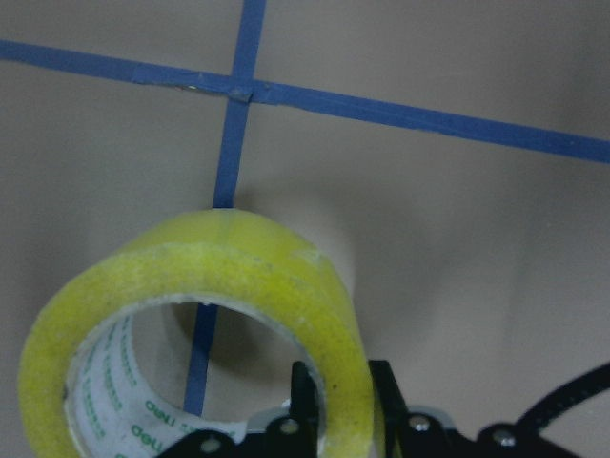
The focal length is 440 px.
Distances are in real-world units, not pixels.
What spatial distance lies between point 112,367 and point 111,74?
0.13 metres

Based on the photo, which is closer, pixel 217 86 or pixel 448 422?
pixel 448 422

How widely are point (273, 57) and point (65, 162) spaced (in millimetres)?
111

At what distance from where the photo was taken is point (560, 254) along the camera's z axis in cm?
20.7

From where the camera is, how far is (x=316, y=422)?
0.13 metres

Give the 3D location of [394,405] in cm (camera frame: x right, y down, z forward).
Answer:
(2.6, 5.1, 13.0)

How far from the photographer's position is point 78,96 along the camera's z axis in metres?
0.21

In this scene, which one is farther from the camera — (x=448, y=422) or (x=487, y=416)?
(x=487, y=416)

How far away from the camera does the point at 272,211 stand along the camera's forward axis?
0.21 m

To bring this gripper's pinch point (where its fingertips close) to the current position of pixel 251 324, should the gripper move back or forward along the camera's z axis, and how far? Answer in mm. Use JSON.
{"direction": "forward", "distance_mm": 58}

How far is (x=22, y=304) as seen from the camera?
0.729ft

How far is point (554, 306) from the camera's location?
211mm

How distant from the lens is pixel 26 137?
21.0cm

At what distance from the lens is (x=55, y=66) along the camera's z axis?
0.671 feet

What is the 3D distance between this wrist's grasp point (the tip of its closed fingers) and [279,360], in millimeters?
65

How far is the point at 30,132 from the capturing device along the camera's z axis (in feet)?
0.69

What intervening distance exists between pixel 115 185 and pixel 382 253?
131mm

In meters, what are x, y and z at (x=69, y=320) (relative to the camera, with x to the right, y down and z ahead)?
(-0.069, 0.026, 0.128)

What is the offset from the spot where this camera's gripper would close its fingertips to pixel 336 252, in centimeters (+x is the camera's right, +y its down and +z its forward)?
(0.2, -4.7, 5.1)

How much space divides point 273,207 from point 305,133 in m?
0.04

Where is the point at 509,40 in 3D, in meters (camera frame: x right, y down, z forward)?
(0.090, -0.084, 0.195)

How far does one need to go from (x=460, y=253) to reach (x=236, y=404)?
134 millimetres

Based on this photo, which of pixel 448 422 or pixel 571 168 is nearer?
pixel 448 422

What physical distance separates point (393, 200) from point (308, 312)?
9.6cm

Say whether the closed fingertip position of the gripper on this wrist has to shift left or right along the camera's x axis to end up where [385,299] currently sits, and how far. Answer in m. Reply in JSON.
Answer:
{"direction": "right", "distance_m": 0.026}
